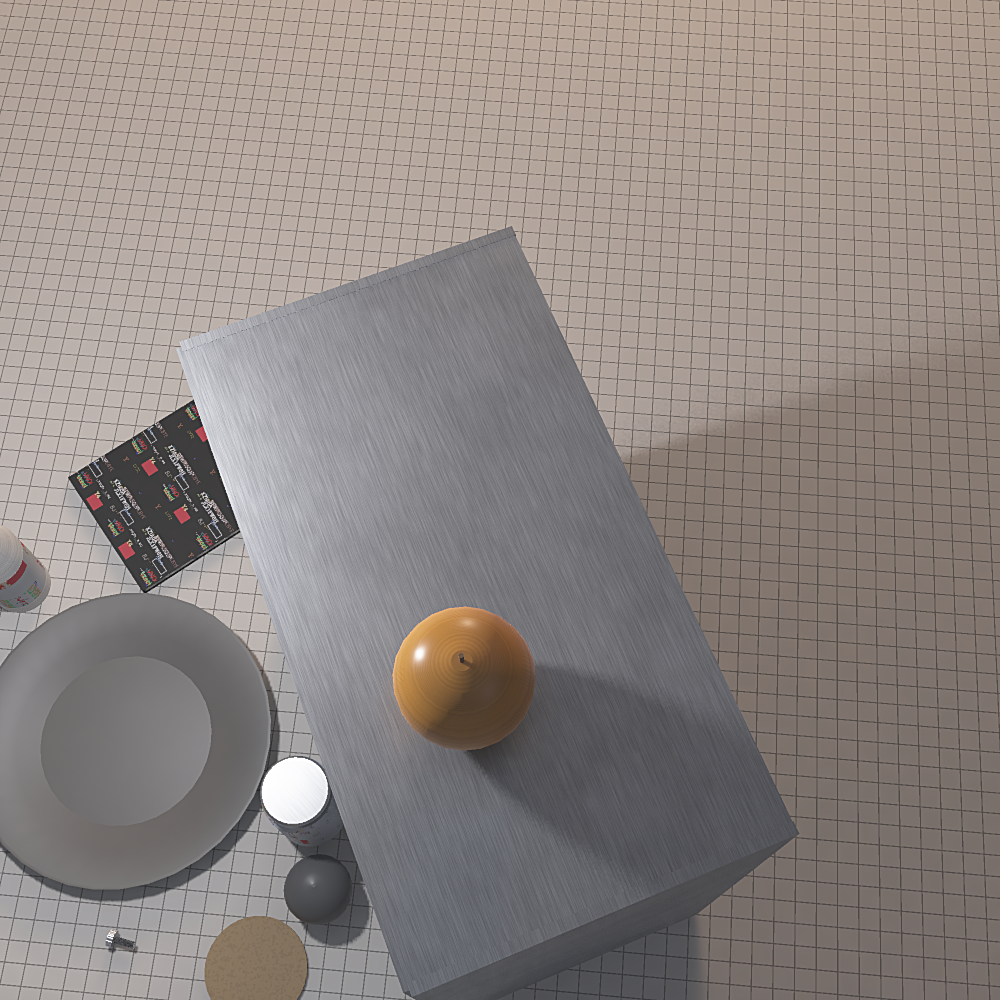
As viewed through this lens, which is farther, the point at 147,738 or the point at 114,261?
the point at 114,261

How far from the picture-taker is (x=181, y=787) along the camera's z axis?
121.1cm

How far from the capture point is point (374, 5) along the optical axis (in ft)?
5.03

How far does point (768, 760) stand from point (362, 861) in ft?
1.86

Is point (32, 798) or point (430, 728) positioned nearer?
point (430, 728)

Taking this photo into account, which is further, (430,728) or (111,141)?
(111,141)

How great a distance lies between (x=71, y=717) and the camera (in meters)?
1.24

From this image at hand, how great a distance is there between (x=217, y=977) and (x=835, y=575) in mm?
648

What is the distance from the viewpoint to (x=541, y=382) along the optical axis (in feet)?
2.78

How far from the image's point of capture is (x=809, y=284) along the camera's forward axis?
1396 millimetres

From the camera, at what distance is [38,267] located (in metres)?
1.41

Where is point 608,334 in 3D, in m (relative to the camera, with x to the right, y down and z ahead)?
(0.108, -0.164, 1.377)

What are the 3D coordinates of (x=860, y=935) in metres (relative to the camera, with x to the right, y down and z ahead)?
(0.302, 0.365, 1.163)

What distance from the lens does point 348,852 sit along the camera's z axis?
1.19m

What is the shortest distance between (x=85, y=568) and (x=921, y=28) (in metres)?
1.05

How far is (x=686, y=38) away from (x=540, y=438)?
2.761 ft

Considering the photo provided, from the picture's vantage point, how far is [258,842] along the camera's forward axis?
1.20 m
